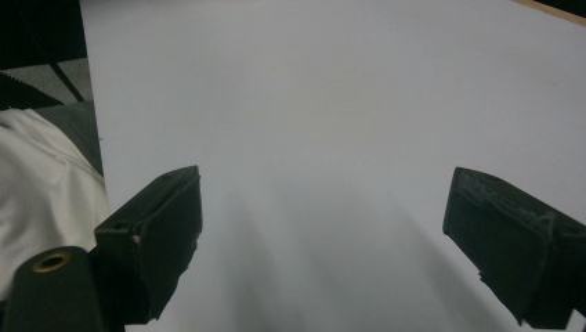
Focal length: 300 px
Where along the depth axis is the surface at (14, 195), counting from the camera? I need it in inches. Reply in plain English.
I'd say 7 in.
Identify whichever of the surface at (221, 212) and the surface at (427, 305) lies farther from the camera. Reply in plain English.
The surface at (221, 212) is deeper.
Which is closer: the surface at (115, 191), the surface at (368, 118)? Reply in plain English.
The nearer one is the surface at (115, 191).
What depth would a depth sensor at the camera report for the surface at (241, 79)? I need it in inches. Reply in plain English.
10 in.
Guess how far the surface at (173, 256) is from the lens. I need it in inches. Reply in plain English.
I'd say 3 in.
